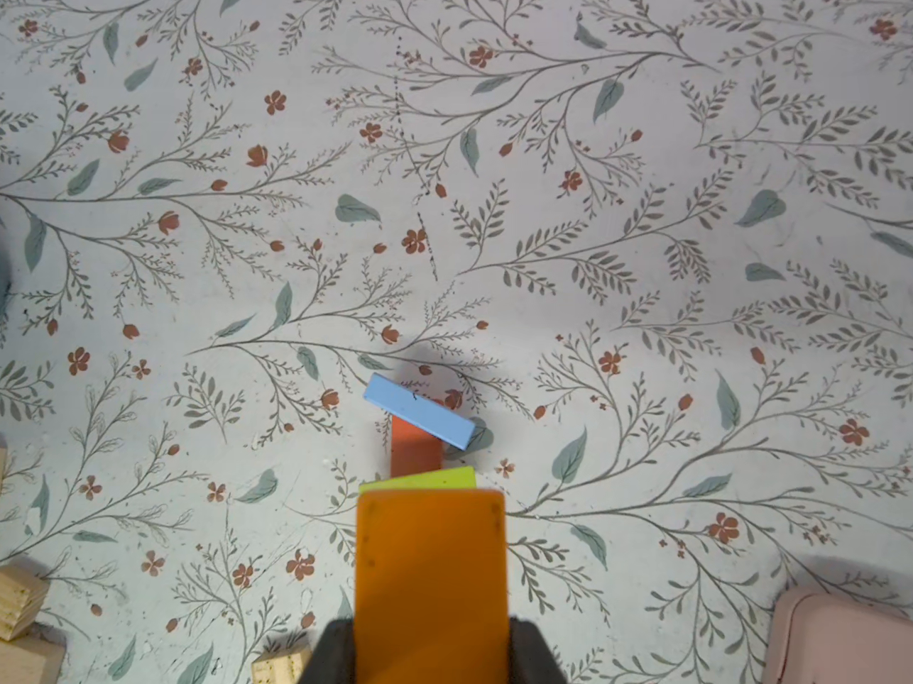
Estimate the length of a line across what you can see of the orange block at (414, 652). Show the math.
Real span ≈ 2.7 cm
Edges: (356, 653), (507, 652)
Span in pixels = √((507 - 356)² + (653 - 652)²) = 151 px
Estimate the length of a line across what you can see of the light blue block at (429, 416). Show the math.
Real span ≈ 6.0 cm
Edges: (368, 384), (471, 438)
Span in pixels = √((471 - 368)² + (438 - 384)²) = 116 px
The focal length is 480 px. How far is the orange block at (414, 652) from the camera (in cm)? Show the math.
Depth = focal length · real span / span in pixels = 480 · 2.7 / 151 = 8.6 cm
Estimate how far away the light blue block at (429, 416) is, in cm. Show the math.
Depth = focal length · real span / span in pixels = 480 · 6.0 / 116 = 24.8 cm
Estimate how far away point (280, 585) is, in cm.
28.3
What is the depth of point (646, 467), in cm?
27.7
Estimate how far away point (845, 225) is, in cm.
29.0
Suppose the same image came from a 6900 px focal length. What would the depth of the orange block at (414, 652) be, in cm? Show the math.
Depth = focal length · real span / span in pixels = 6900 · 2.7 / 151 = 123.4 cm
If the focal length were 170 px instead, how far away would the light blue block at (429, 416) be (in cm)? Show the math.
Depth = focal length · real span / span in pixels = 170 · 6.0 / 116 = 8.8 cm
